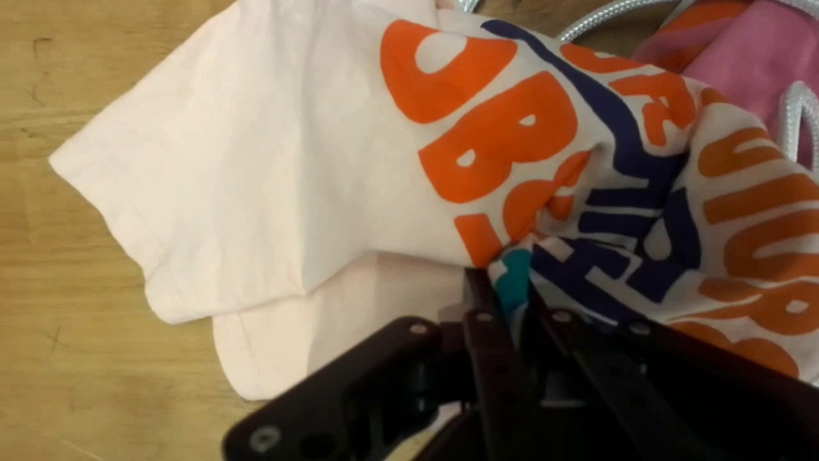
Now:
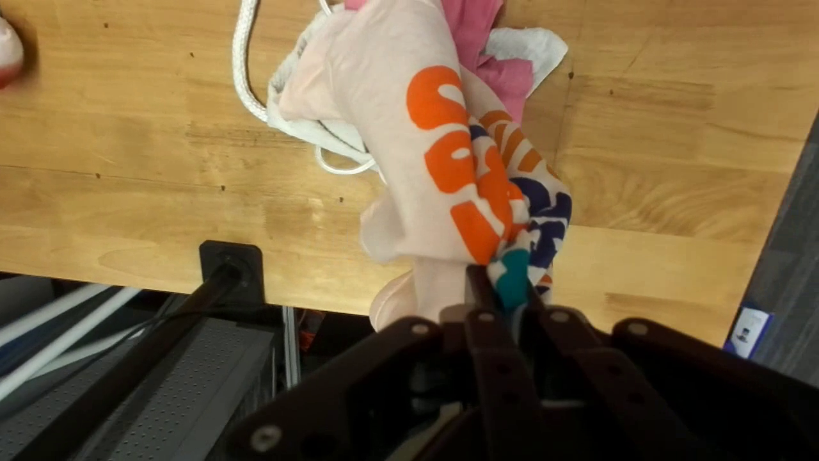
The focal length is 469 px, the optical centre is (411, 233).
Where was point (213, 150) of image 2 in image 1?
hidden
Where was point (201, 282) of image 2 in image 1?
out of view
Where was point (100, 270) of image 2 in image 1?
out of view
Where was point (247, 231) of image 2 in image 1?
out of view
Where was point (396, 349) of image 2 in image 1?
on the gripper
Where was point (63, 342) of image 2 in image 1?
out of view
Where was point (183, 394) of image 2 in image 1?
out of view
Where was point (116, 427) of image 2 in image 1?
out of view
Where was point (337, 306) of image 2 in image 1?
out of view
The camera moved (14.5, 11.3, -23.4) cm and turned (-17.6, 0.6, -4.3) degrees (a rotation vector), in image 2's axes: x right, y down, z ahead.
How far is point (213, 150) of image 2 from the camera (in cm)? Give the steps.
Match in image 1: hidden, so can't triangulate
Depth ≈ 52.5 cm
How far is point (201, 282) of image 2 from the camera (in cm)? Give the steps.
Match in image 1: out of view, so can't triangulate
Depth ≈ 59.6 cm
